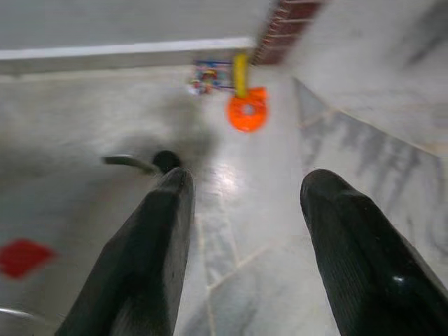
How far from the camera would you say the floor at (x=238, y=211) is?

~0.647 m

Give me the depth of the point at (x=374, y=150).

~0.660 m

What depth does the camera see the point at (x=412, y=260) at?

~0.058 m

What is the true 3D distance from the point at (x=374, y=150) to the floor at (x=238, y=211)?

~0.351 m

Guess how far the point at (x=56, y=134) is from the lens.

~0.622 m

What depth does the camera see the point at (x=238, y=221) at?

~0.648 m

